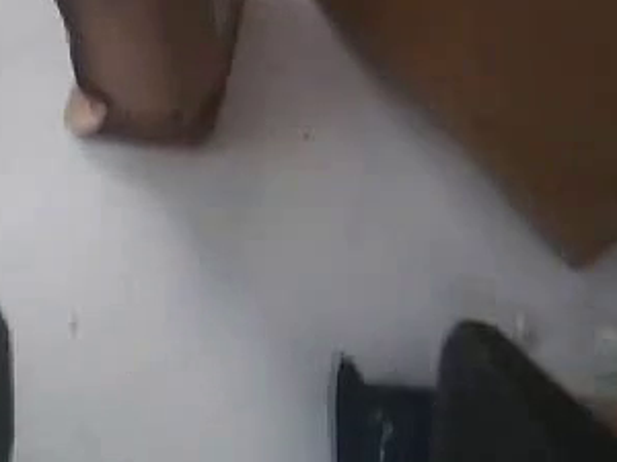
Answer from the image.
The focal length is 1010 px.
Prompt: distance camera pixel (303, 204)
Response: roughly 40.8 centimeters

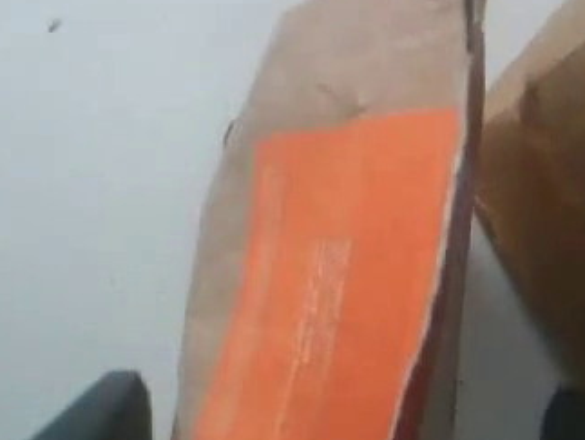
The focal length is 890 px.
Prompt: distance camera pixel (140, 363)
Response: roughly 28.0 centimeters

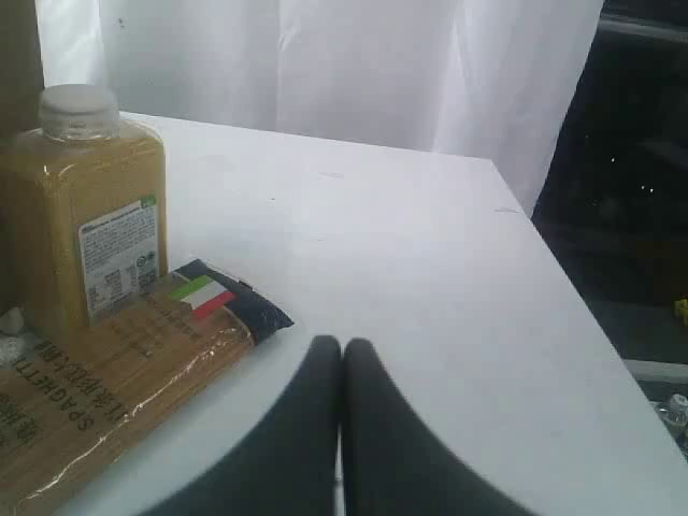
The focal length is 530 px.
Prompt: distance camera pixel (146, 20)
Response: roughly 73.6 centimeters

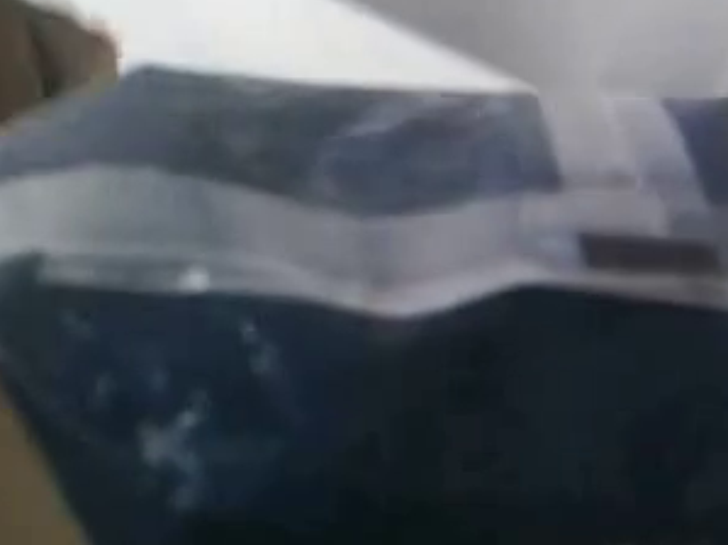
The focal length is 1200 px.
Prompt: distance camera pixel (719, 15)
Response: roughly 66.4 centimeters

